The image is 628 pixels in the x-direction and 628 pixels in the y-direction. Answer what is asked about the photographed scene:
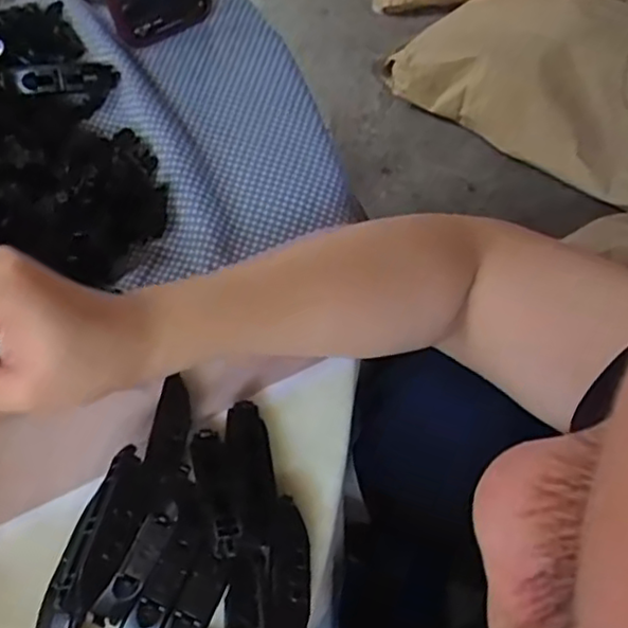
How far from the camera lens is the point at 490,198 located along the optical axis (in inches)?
63.90

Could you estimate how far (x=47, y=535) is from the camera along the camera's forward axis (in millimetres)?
339

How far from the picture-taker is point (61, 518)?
0.344 m

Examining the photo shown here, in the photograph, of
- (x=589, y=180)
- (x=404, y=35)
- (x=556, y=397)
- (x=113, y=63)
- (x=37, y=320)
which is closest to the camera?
(x=37, y=320)

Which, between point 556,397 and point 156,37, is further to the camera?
point 156,37

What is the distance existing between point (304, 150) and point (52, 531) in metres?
0.294

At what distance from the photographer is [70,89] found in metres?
0.503

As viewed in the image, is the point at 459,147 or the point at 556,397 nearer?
the point at 556,397

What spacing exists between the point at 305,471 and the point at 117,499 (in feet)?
0.322

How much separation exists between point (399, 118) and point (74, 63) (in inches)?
48.87

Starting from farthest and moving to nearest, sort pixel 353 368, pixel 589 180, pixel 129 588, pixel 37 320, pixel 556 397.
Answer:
pixel 589 180 > pixel 353 368 > pixel 556 397 > pixel 129 588 > pixel 37 320

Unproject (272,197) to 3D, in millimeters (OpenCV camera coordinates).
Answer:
(-27, -75, 464)

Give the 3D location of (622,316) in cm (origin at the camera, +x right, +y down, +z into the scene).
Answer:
(14.3, 0.1, 32.8)

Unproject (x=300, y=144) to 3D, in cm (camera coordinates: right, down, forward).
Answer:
(-1.0, -11.6, 49.4)

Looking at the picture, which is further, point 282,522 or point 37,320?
point 282,522

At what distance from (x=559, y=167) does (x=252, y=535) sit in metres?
1.451

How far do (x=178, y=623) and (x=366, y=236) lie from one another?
21.7 cm

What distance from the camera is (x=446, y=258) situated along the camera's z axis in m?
0.387

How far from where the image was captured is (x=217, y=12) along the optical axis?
57.1cm

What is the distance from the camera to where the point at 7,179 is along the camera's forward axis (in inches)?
16.79

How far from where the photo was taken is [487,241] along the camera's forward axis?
15.48 inches

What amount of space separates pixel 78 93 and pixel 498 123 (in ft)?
4.196

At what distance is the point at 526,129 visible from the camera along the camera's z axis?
1602mm
